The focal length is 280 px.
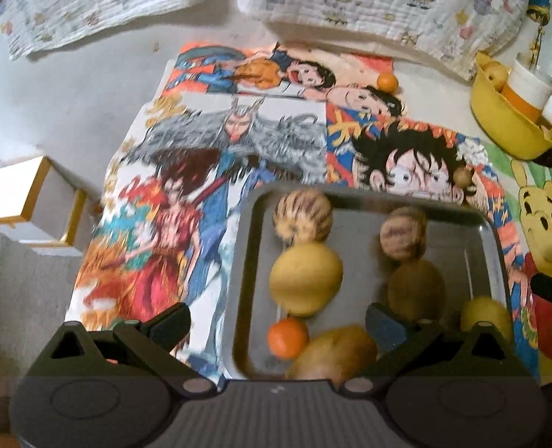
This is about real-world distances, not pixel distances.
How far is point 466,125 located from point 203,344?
0.485m

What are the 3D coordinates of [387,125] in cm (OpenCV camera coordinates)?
(15.0, -13.5, 33.6)

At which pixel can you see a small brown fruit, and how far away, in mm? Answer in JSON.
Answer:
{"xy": [463, 175], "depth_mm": 284}

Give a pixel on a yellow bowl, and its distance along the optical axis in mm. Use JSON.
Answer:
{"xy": [498, 118], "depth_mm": 294}

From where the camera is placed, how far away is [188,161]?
0.282 meters

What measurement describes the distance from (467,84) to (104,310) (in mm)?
665

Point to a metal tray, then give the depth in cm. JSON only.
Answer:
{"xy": [244, 263], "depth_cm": 23.7}

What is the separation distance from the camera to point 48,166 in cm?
66.2

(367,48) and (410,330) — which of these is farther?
(367,48)

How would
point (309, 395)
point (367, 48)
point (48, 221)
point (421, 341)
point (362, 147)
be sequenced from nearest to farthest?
point (309, 395) → point (421, 341) → point (362, 147) → point (367, 48) → point (48, 221)

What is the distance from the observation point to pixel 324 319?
0.228 meters

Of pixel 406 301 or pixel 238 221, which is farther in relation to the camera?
pixel 238 221

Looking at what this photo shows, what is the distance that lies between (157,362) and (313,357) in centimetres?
13.2

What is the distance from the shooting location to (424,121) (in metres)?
0.350

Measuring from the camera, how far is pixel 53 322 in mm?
778

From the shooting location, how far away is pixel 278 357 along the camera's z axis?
198 mm

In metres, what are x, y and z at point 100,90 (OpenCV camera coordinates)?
(-0.382, -0.298, 0.460)

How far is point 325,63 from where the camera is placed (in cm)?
39.5

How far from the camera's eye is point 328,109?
0.335 metres

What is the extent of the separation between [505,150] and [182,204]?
491 millimetres
